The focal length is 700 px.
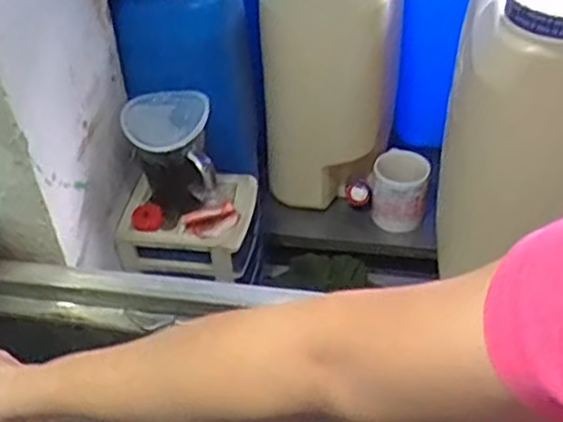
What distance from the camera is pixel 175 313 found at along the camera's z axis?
693 millimetres

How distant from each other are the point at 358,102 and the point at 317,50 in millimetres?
129

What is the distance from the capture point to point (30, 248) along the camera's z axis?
749 millimetres

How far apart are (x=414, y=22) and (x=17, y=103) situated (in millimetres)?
654

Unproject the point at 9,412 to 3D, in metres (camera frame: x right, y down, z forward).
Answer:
(-0.187, 0.139, 0.474)

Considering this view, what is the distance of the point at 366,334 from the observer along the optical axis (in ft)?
1.287

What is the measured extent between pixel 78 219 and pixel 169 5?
0.927 ft

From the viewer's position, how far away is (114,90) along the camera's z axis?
2.836 ft

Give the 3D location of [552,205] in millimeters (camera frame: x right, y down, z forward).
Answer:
(366, -8, 980)

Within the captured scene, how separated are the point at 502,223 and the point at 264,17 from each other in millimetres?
451

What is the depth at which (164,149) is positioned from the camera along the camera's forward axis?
82.7cm

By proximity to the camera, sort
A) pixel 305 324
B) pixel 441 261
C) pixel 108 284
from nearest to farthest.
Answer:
pixel 305 324 → pixel 108 284 → pixel 441 261

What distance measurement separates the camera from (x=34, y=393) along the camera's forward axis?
1.547 ft

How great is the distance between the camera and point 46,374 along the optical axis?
0.480m

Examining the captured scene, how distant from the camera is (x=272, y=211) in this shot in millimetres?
1129

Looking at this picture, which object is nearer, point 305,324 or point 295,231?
point 305,324

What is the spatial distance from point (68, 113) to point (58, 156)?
5.3 cm

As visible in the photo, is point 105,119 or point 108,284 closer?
point 108,284

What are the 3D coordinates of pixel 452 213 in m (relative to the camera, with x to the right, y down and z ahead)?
(0.247, 0.004, 1.042)

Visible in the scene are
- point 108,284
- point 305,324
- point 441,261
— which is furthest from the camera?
point 441,261

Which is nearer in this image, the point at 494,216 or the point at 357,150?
the point at 494,216

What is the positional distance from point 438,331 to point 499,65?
485 millimetres

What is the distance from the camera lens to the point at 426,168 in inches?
42.48
